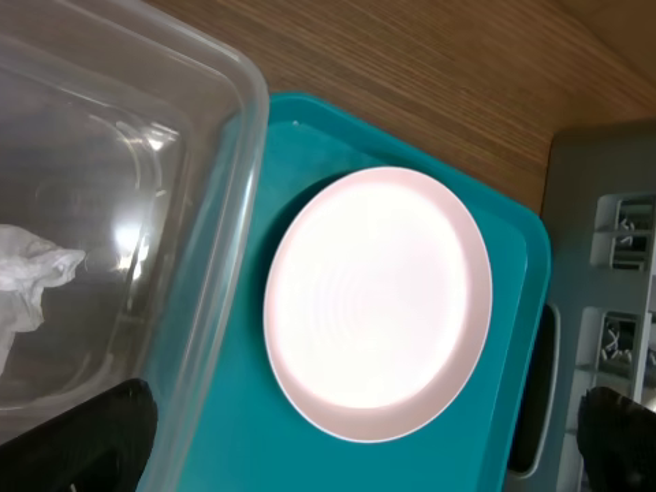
How much distance separates the camera from point [559, 338], in metres? Return JSON.
Answer: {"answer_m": 0.366}
Is it point [459, 390] or point [48, 187] that's closer to the camera? Return JSON.
Answer: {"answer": "point [48, 187]"}
Does point [59, 44] lie beyond 0.1 m of the camera? Return JSON.
Answer: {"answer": true}
For this image, determine the depth of point [623, 90]. (in metres) Return JSON.
Answer: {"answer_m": 0.458}
How far off is point [495, 56] from whoever took this picture, in metres? Return JSON.
Answer: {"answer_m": 0.371}
